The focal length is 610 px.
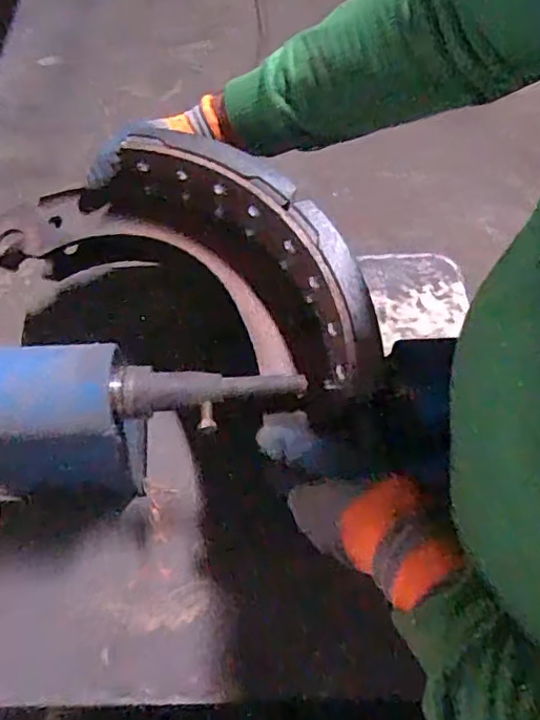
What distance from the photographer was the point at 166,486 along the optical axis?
611mm

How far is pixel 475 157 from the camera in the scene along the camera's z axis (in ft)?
4.325

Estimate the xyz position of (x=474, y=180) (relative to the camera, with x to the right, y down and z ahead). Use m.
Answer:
(0.443, -0.401, 1.339)

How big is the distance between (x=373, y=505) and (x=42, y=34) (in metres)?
1.748

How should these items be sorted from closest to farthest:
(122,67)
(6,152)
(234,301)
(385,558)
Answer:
1. (385,558)
2. (234,301)
3. (6,152)
4. (122,67)

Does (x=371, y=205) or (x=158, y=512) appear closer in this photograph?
(x=158, y=512)

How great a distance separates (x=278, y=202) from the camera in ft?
1.525

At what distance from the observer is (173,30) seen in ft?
6.214

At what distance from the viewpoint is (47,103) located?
5.702 ft

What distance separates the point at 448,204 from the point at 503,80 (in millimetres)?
997

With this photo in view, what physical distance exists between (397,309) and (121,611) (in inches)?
15.85

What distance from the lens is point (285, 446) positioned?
18.23 inches

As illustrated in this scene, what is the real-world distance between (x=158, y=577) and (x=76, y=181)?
1480 mm

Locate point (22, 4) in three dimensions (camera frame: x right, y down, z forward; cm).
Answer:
(-69.4, -100.2, 151.1)

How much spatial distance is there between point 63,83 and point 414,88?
5.488 ft

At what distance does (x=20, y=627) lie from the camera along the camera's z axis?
1.837ft

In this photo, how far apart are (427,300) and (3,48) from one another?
1.505 m

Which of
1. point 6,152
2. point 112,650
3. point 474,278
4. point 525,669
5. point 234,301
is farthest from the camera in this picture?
point 6,152

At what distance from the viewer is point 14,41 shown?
1.556 m

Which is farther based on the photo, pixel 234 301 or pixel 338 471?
pixel 234 301

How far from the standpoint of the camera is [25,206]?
1658 mm

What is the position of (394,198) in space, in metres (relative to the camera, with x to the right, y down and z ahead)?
(0.279, -0.370, 1.371)

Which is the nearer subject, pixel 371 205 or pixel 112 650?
pixel 112 650
